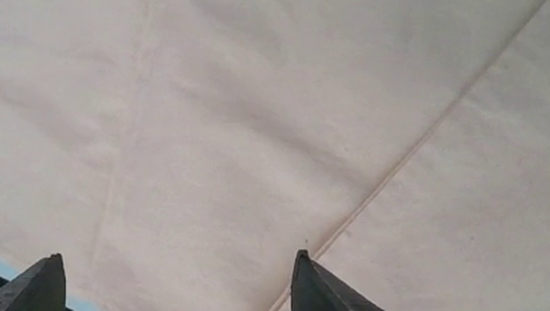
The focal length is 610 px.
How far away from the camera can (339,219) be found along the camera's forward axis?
0.297 meters

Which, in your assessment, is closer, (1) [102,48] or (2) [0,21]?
(1) [102,48]

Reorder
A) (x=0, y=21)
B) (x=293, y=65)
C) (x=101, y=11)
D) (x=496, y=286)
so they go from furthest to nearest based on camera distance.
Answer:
(x=0, y=21)
(x=101, y=11)
(x=293, y=65)
(x=496, y=286)

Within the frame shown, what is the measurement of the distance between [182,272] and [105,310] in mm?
59

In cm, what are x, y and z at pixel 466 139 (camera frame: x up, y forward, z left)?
(0.6, 27.9, -8.2)

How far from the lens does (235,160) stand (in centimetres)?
31.2

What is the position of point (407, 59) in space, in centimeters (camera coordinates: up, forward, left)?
(4.2, 28.7, -5.8)

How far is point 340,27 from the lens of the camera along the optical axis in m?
0.296

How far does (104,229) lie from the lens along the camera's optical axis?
339 millimetres

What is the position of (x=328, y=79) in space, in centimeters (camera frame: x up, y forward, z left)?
(3.6, 29.8, -2.4)

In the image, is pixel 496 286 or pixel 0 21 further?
pixel 0 21

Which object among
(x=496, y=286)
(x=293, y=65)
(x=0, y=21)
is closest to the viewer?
(x=496, y=286)

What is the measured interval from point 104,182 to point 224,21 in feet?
0.370

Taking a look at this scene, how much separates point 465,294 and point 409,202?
0.048 meters

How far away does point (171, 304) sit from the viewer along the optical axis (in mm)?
325

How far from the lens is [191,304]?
32.1cm

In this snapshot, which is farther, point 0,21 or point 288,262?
point 0,21

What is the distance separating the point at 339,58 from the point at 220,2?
2.70 inches

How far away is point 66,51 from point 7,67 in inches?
1.83

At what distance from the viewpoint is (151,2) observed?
1.071 feet

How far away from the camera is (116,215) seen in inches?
13.22

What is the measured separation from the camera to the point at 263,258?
0.308 metres

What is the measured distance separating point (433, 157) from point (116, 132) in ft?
0.549
